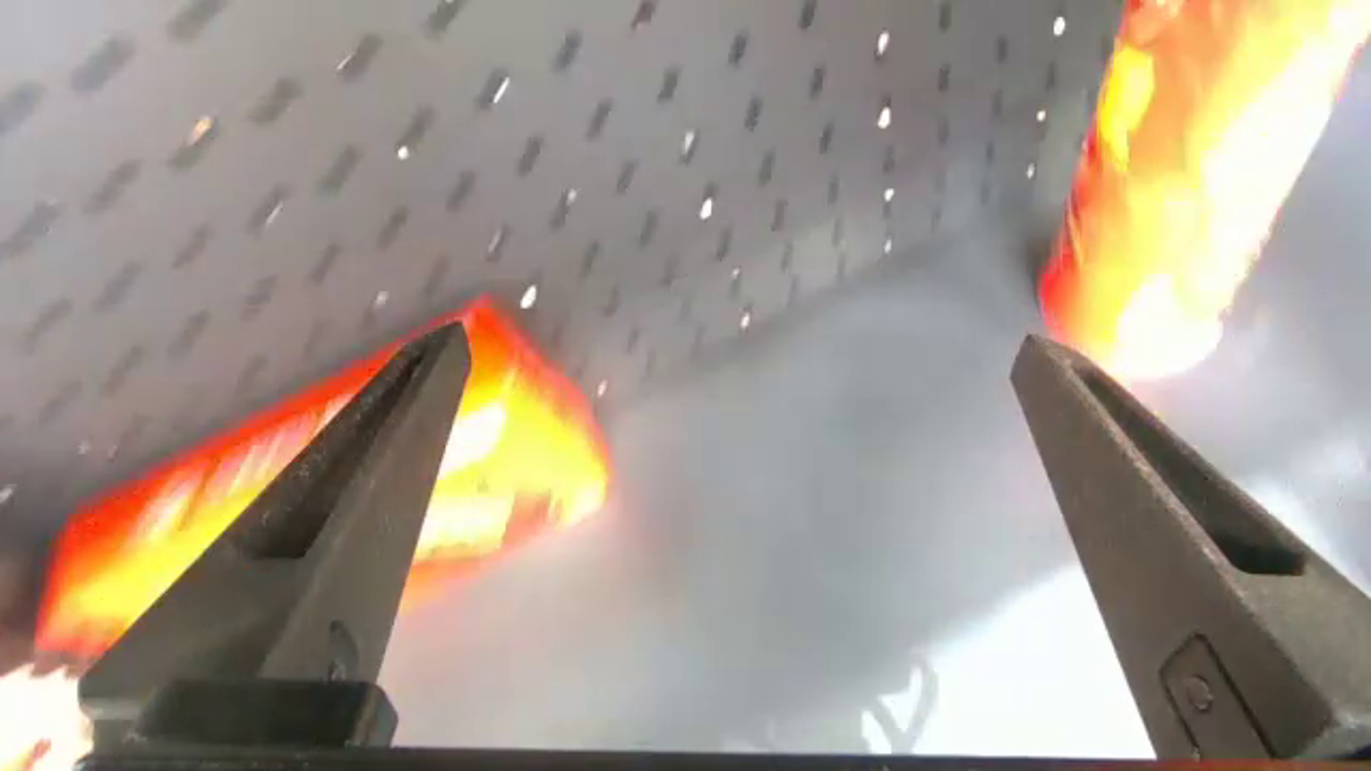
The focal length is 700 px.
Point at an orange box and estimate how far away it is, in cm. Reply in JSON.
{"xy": [510, 446], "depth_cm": 24.9}
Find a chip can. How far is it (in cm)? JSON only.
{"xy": [1179, 193], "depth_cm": 20.7}
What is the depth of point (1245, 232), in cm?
21.8
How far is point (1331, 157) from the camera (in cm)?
30.2
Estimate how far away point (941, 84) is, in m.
0.256
